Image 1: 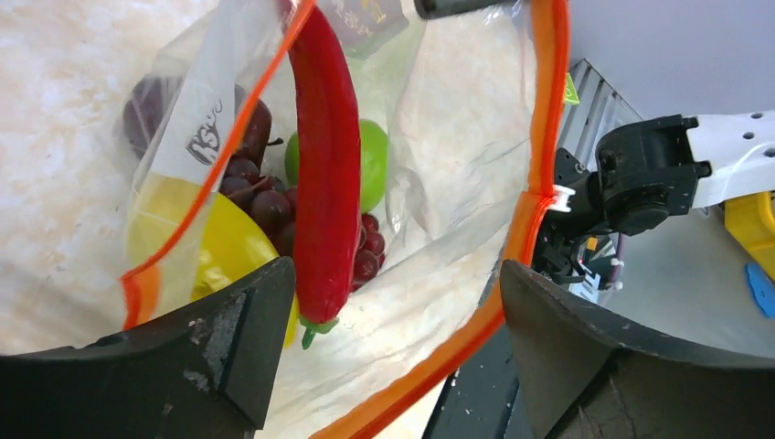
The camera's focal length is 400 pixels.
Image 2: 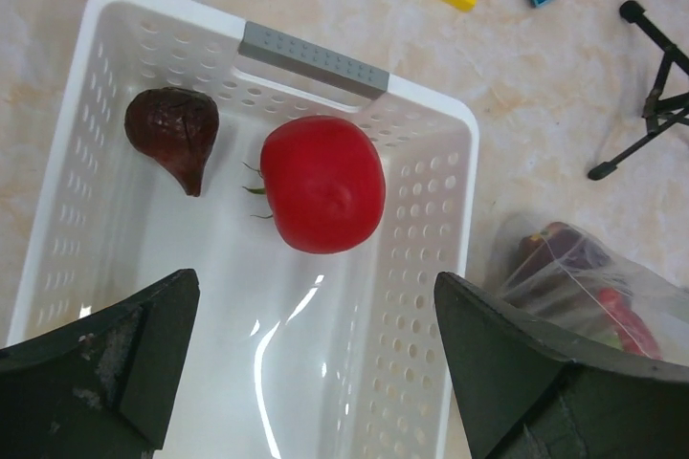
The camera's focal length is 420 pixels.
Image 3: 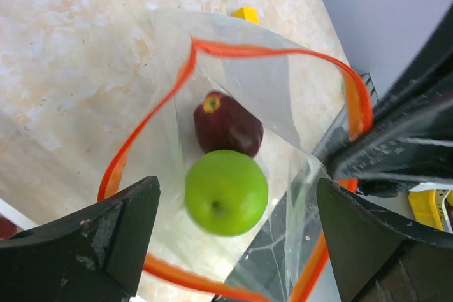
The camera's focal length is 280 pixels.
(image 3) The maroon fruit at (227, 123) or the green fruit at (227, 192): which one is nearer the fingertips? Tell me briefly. Looks like the green fruit.
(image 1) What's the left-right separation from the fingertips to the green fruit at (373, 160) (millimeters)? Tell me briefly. Close to 15 millimetres to the left.
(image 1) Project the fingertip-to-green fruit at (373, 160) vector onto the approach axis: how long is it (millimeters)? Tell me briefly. Close to 134 millimetres.
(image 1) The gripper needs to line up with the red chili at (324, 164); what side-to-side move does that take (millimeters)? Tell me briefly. My estimate is 28 millimetres to the left.
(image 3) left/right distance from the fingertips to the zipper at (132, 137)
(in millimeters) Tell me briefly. My estimate is 106 millimetres to the left.
